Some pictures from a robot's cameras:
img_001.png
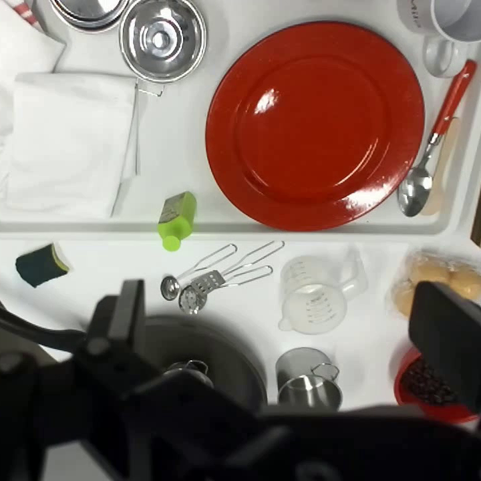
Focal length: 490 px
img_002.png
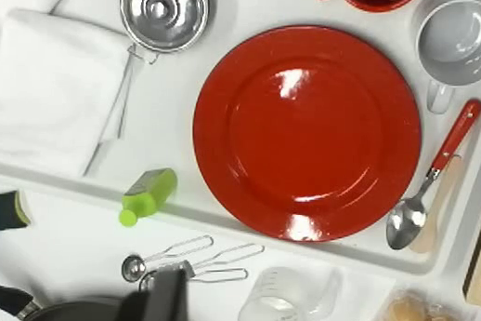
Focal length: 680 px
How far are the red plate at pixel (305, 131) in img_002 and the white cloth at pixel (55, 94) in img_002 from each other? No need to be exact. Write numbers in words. Twenty-nine centimetres.
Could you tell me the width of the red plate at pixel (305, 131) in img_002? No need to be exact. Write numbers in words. Twenty-six centimetres.
